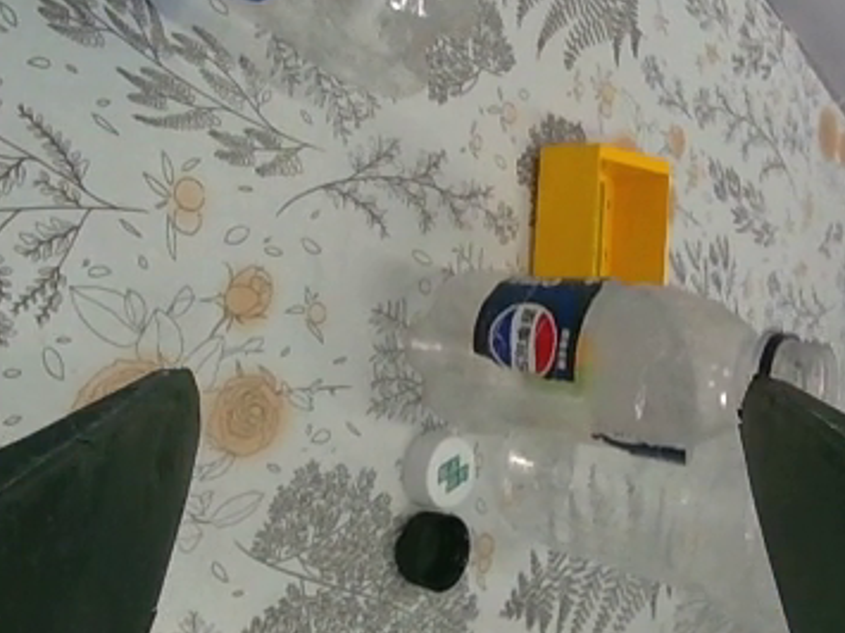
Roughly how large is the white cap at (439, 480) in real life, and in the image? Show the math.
Actual span ≈ 2.9 cm
Opposite edges: (439, 431), (439, 508)
Span in the image = 508 - 431 = 77 px
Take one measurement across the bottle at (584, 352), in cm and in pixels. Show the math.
Actual span ≈ 5.3 cm
Opposite edges: (573, 439), (593, 281)
Span in the image = √((593 - 573)² + (439 - 281)²) = 159 px
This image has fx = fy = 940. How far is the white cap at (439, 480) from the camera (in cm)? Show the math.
Distance from the camera = focal length · actual span / span in the image = 940 · 2.9 / 77 = 35.4 cm
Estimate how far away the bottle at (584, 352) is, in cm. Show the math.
Distance from the camera = focal length · actual span / span in the image = 940 · 5.3 / 159 = 31.3 cm
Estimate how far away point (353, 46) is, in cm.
30.8
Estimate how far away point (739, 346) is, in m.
0.281
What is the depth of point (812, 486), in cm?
12.1
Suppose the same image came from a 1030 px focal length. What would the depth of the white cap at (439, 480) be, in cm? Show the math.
Distance from the camera = focal length · actual span / span in the image = 1030 · 2.9 / 77 = 38.8 cm
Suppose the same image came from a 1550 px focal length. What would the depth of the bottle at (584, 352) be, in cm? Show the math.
Distance from the camera = focal length · actual span / span in the image = 1550 · 5.3 / 159 = 51.7 cm
